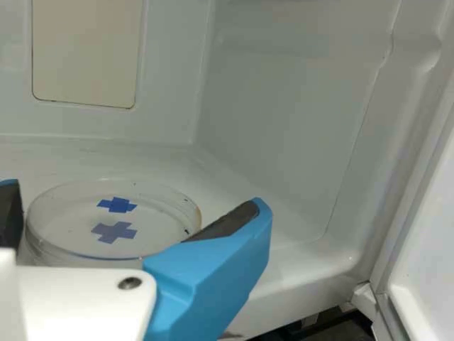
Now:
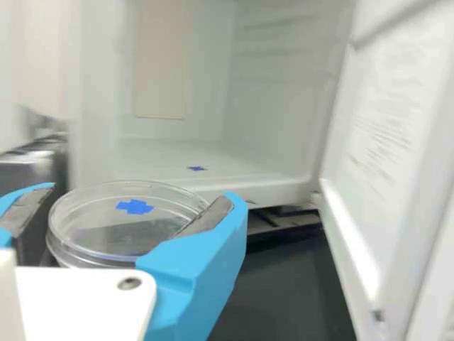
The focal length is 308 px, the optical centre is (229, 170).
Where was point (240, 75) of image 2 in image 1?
[225, 40]
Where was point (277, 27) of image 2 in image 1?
out of view
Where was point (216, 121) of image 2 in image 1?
[185, 113]
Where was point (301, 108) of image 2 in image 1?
[344, 109]
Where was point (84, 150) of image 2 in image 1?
out of view
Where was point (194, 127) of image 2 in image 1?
[148, 122]
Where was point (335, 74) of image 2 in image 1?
[445, 40]
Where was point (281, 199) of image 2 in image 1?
[297, 314]
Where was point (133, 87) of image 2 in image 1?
[32, 48]
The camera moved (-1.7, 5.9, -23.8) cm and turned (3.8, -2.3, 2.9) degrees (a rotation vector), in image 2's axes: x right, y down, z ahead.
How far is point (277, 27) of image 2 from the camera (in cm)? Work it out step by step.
In image 1: out of view, so can't triangulate
Depth by eye: about 51.1 cm
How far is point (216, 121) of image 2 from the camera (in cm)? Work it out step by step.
In image 1: (185, 113)
Lens distortion: small
Without the rotation = (185, 113) rotated by (-3.8, 2.3, -2.9) degrees = (196, 136)
Disparity in x = 196 - 216 = -20 px
Pixels from centre = 196 - 229 = -33 px
Depth = (focal length * move right - pixels from centre * move ahead) / disparity = (308 * (-1.7) - (-33) * (-23.8)) / (-20) = (-523.6 - 785.4) / (-20) = -1309 / (-20) = 65.5 cm
